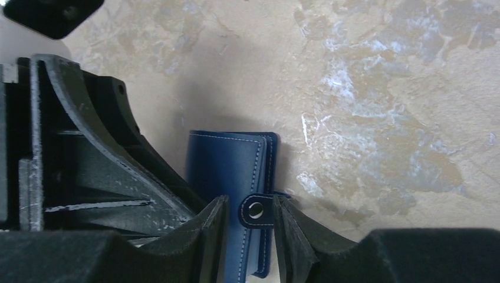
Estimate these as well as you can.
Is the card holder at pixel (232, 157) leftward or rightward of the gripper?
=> Left.
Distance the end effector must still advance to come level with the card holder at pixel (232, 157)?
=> 32 millimeters.
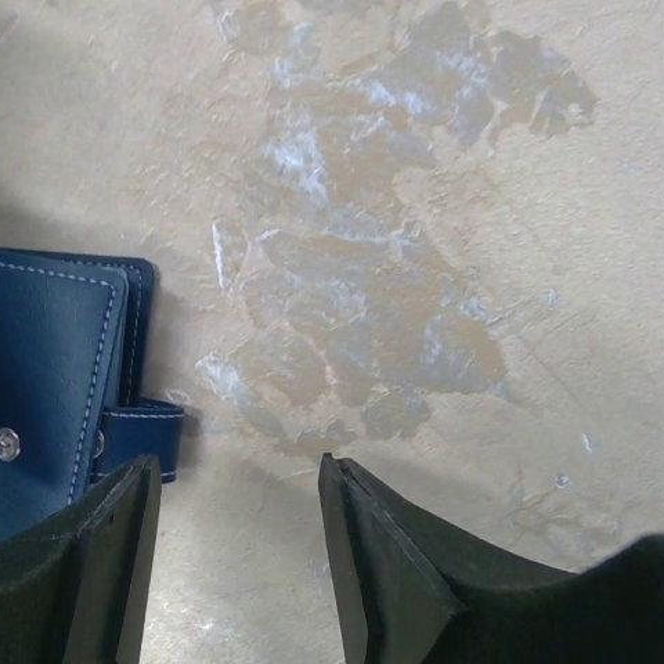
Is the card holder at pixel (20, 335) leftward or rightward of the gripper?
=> Left.
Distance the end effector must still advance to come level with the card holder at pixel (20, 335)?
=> 30 millimeters.
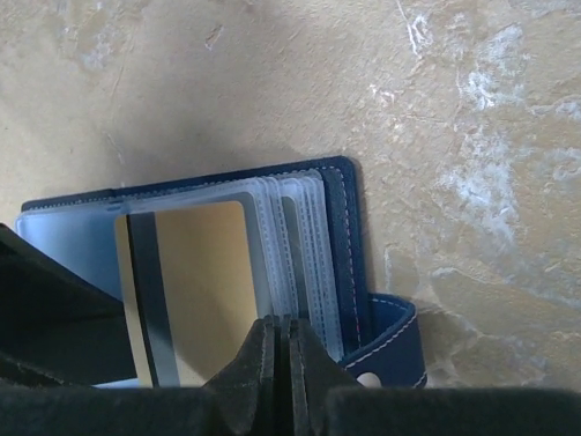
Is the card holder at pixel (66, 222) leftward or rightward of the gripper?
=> Left.
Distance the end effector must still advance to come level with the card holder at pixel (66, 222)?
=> 60 millimeters.
